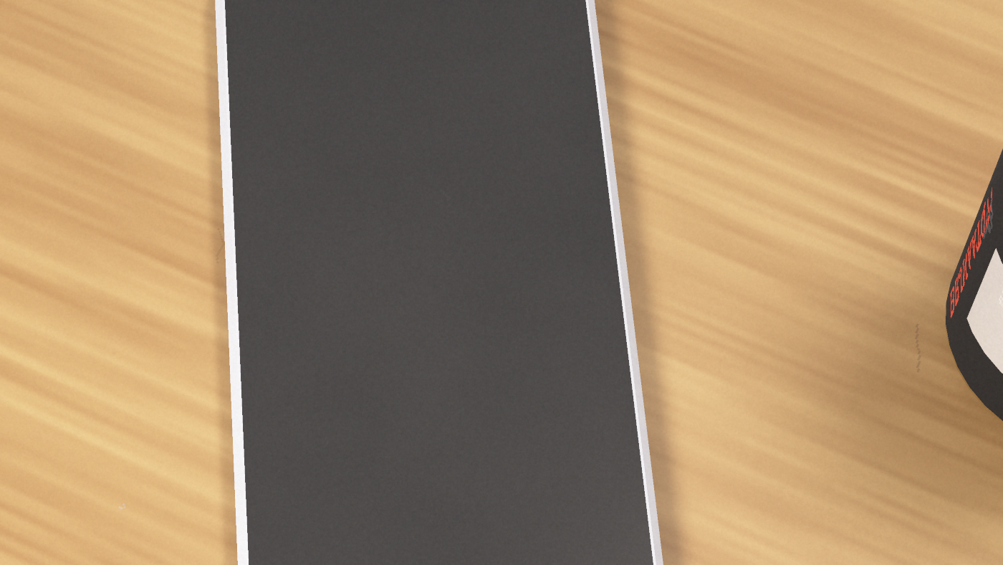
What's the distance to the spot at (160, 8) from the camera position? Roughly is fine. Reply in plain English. Around 21 inches.
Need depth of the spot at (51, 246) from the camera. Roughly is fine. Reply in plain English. It's roughly 20 inches from the lens.
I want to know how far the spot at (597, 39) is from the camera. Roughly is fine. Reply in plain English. Depth: 21 inches.
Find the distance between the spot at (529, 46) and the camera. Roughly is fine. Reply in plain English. About 21 inches.
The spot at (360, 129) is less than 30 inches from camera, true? Yep.
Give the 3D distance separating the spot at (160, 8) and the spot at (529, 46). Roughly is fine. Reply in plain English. Best guess: 3 inches.
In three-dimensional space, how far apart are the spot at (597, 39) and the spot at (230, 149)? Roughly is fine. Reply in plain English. Straight line: 3 inches.
